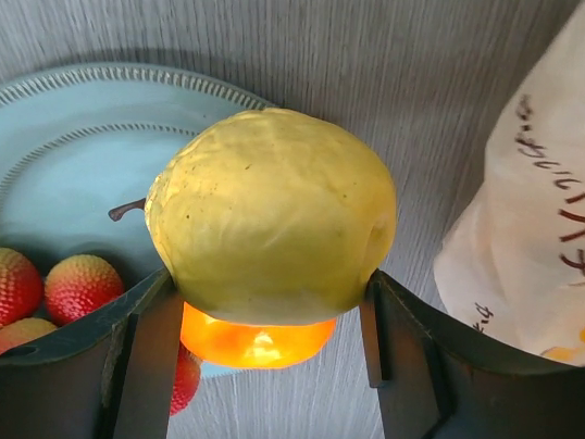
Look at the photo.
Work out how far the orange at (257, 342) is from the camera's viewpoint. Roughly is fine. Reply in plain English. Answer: The orange at (257, 342) sits 20 cm from the camera.
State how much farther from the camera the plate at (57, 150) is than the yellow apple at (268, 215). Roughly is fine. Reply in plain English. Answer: The depth of the plate at (57, 150) minus the depth of the yellow apple at (268, 215) comes out to 7 cm.
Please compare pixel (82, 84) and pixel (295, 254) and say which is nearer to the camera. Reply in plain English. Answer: In the comparison between pixel (82, 84) and pixel (295, 254), the closer to the camera is pixel (295, 254).
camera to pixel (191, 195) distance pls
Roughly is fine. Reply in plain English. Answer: Looking through the camera, pixel (191, 195) is about 12 cm away.
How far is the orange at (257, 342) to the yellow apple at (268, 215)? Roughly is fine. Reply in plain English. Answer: The yellow apple at (268, 215) lies at a distance from the orange at (257, 342) of about 10 cm.
